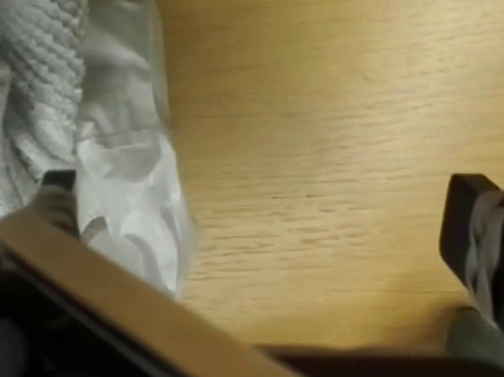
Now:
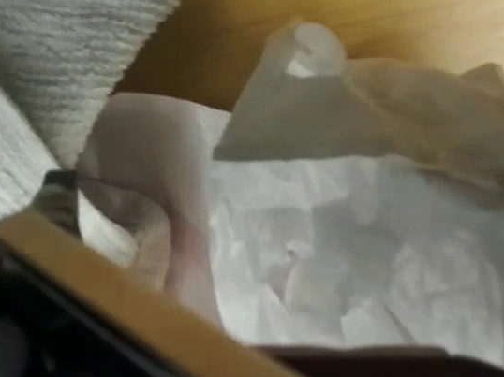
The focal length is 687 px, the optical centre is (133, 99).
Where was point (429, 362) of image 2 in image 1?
on the gripper
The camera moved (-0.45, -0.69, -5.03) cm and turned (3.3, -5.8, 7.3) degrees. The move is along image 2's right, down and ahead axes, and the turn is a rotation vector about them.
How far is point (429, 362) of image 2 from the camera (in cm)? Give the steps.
Same point in image 1: it moves with the camera, so can't triangulate
Depth ≈ 9.3 cm
